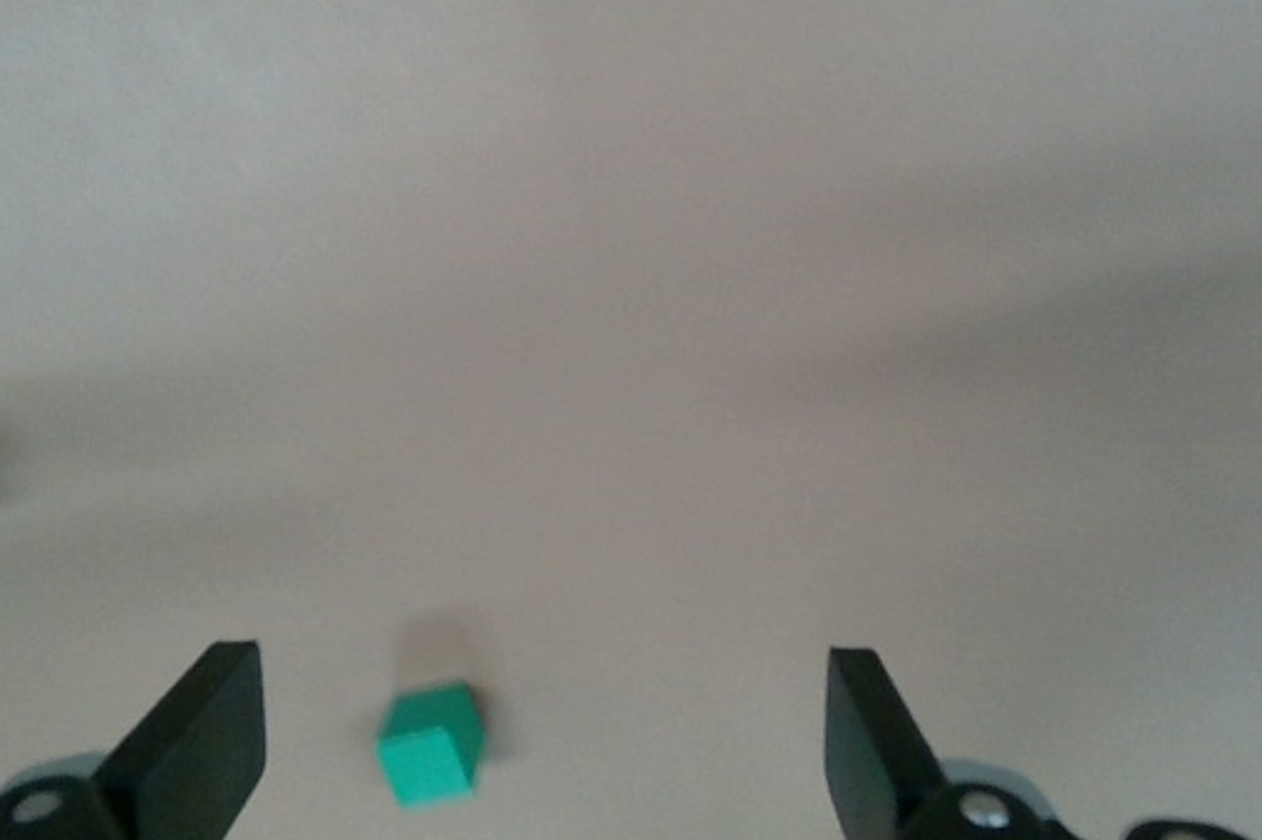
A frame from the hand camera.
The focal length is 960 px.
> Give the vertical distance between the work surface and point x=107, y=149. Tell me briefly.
It's 0 millimetres up.
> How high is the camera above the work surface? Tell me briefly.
It's 532 millimetres up.
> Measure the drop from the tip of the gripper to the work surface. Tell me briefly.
The drop is 389 millimetres.
